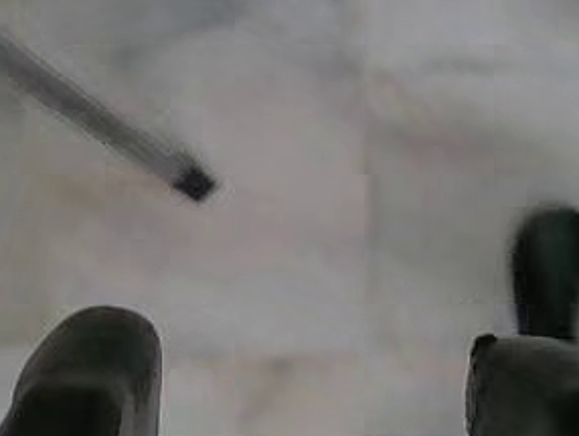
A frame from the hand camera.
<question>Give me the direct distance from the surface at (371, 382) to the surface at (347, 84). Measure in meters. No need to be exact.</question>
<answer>0.23 meters</answer>
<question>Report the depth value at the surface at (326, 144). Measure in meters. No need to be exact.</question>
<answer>0.64 meters</answer>
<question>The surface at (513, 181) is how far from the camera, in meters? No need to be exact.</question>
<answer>0.63 meters</answer>
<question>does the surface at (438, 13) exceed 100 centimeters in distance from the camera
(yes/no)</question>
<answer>no</answer>
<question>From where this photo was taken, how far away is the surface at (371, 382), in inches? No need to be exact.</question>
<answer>25 inches</answer>
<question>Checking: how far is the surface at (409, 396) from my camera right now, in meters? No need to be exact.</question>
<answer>0.64 meters</answer>
